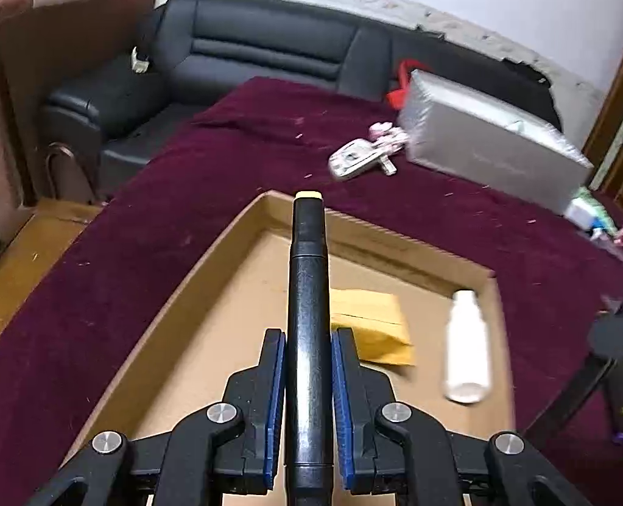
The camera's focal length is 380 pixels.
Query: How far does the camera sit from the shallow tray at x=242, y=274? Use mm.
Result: 265
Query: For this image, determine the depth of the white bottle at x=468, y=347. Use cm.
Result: 22.9
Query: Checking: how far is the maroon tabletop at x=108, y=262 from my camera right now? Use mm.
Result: 235
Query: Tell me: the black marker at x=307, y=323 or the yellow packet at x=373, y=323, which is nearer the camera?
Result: black marker
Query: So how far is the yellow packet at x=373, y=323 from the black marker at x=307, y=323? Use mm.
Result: 115
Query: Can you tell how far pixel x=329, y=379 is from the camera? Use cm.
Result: 10.3
